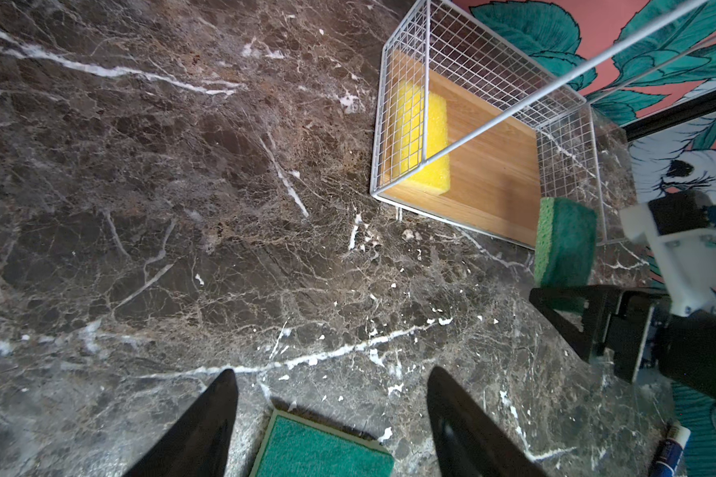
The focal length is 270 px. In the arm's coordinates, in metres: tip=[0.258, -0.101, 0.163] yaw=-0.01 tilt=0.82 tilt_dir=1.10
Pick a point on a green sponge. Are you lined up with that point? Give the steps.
Green sponge: at (564, 240)
Spot straight below the gripper: (253, 335)
Offset right in the image ≈ 0.307 m
Offset up in the image ≈ 0.084 m
Image right, in the arm's axes = (cos(yaw), sin(yaw)) = (cos(-0.01), sin(-0.01)) = (1.000, -0.010)
Image up, in the arm's axes = (-sin(yaw), cos(yaw)) = (0.010, 1.000)
Move = offset right · image right + offset up · image up = 0.307 · (1.000, -0.010) + 0.084 · (0.010, 1.000) = (0.308, 0.081) m
Target = tip + move = (0.258, -0.101) + (0.308, 0.081) = (0.566, -0.020) m
Length of the move = √(0.308² + 0.081²) = 0.318 m
Lined up (within 0.02 m)? 0.318 ≥ 0.02, so no
